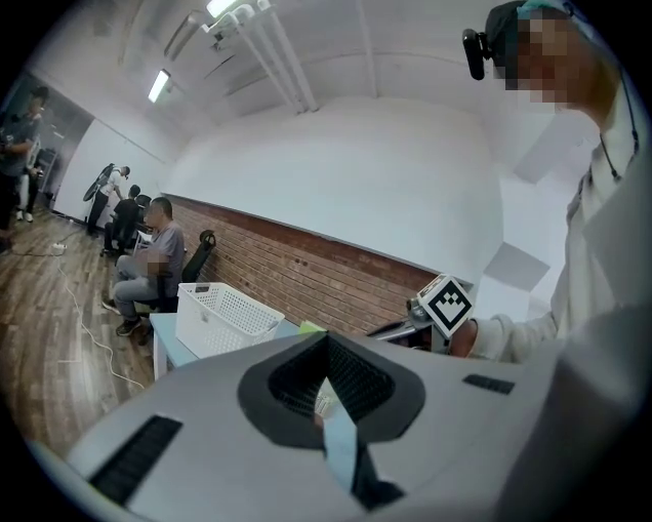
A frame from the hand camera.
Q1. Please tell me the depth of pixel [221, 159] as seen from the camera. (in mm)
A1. Depth: 1644 mm.

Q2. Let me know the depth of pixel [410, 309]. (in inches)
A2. Close to 9.9 in.

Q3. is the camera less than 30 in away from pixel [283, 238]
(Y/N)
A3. N

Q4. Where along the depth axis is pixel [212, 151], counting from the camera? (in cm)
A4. Somewhere near 183.6 cm.

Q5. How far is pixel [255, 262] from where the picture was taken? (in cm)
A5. It's roughly 128.4 cm from the lens.

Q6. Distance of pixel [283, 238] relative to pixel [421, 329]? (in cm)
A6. Approximately 119.3 cm.

